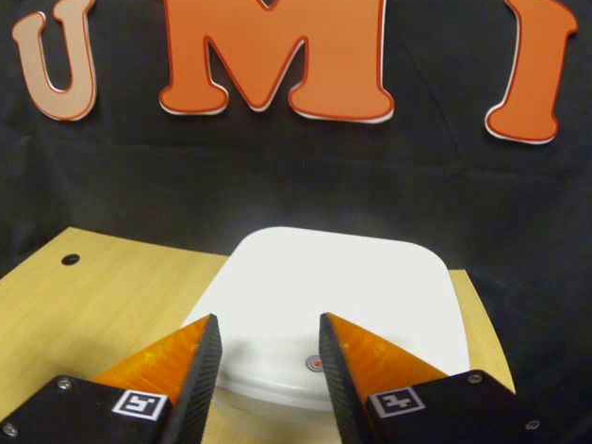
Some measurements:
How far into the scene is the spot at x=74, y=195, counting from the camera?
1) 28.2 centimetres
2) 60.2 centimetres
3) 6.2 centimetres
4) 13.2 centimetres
2

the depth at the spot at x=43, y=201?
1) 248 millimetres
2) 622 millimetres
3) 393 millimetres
2

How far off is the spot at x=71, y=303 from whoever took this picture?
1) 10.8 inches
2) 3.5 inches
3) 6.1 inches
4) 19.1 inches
4

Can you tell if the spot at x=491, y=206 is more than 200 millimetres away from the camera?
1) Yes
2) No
1

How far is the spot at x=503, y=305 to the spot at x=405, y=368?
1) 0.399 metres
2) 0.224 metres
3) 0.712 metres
3

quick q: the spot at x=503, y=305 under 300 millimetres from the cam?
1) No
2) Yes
1

